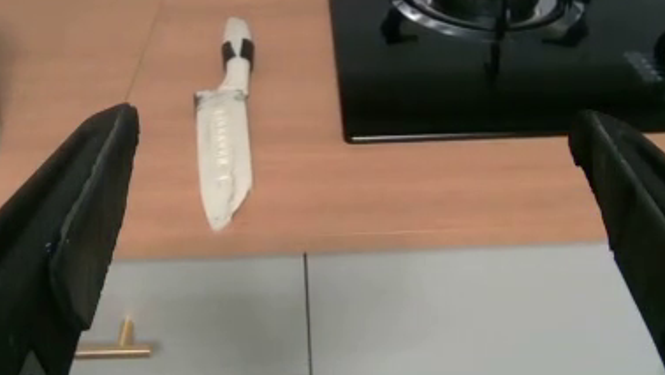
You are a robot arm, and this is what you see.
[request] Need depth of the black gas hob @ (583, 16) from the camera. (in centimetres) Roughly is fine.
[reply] Its depth is about 60 cm.
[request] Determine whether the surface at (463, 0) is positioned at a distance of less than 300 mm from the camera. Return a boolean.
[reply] False
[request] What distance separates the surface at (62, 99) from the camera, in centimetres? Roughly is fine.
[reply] It's about 51 cm away.
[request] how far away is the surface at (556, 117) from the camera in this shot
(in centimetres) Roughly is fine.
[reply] About 50 cm.
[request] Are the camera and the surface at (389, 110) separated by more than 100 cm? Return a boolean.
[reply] False
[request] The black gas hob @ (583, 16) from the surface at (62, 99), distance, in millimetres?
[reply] It comes to 530 mm.
